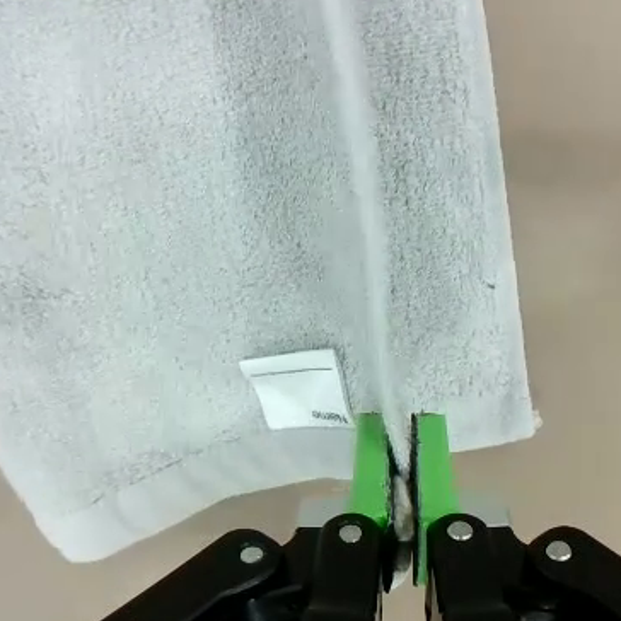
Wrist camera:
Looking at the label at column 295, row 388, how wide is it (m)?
0.027 metres
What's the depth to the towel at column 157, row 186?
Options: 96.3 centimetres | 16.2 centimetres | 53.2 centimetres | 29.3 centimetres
16.2 centimetres
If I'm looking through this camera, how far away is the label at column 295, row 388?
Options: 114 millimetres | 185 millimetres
185 millimetres
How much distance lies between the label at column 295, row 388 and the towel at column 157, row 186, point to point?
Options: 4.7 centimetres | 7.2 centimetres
7.2 centimetres
